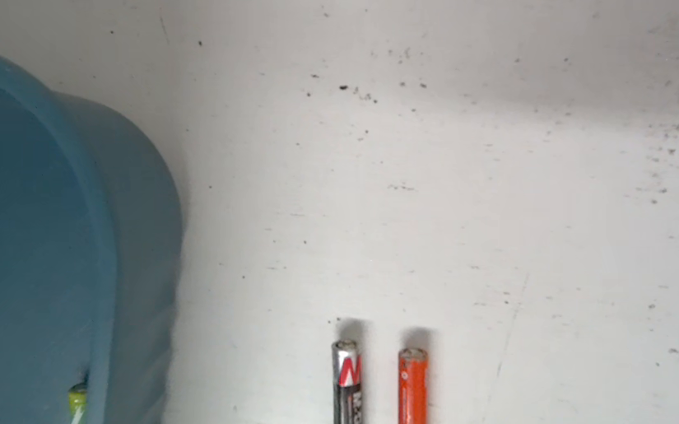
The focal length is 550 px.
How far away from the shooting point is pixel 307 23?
0.607ft

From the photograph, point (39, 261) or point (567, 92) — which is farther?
point (39, 261)

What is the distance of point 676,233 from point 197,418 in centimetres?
17.5

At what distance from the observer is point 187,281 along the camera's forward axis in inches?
7.90

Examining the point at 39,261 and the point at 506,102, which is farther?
the point at 39,261

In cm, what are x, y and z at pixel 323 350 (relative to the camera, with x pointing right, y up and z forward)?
(-0.5, -4.6, 19.6)

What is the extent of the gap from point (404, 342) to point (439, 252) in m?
0.032

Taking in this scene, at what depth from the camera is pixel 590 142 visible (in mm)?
178

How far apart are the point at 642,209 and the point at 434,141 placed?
0.069 meters

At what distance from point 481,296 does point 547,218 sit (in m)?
0.032

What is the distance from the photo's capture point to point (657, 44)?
0.172 m

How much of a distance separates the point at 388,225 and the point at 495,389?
2.52 inches

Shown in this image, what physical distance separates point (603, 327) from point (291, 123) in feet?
0.398

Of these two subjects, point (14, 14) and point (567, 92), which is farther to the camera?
point (14, 14)

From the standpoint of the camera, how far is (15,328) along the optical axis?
21.1 centimetres

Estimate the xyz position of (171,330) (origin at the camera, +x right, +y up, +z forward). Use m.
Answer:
(-0.062, -0.041, 0.203)

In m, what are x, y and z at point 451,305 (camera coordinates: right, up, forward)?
(0.038, -0.029, 0.189)

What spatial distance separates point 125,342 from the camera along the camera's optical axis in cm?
14.7

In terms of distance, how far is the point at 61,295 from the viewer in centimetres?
20.6

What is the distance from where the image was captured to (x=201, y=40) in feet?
0.624

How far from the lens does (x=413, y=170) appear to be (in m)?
0.186
